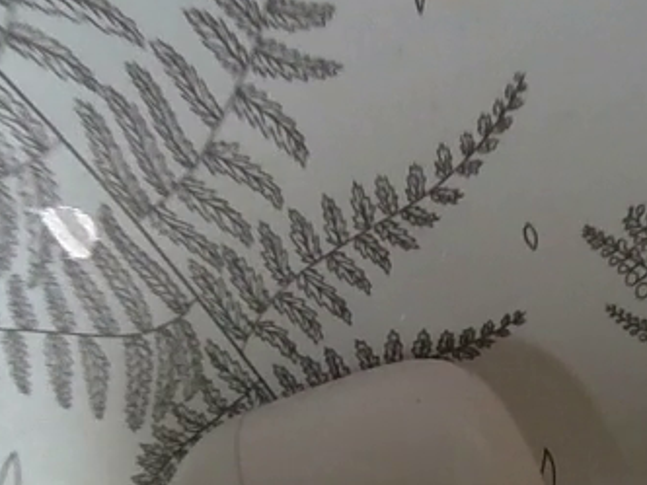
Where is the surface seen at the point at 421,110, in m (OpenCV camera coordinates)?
(0.012, -0.015, 0.091)

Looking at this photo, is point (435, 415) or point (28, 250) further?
point (28, 250)

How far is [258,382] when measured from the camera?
10.1cm

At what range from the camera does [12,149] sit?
0.100 meters

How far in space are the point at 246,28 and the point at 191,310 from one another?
1.39 inches

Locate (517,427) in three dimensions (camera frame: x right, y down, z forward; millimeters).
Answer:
(24, 22, 89)

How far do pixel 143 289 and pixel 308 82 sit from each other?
0.110 feet

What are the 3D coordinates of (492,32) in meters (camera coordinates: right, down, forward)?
(0.019, -0.024, 0.088)

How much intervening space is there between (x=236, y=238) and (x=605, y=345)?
4.8cm

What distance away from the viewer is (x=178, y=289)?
0.327 ft

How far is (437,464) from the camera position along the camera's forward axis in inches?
3.12

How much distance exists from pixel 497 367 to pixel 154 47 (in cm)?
5.7

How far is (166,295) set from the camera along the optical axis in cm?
10.0

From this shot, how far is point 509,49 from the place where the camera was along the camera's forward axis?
8.8cm

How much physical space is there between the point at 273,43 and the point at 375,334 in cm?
3.7

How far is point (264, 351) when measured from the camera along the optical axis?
9.9 centimetres

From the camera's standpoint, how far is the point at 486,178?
3.58 inches

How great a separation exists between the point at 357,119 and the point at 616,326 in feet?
0.134

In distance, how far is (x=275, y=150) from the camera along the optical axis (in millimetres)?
94
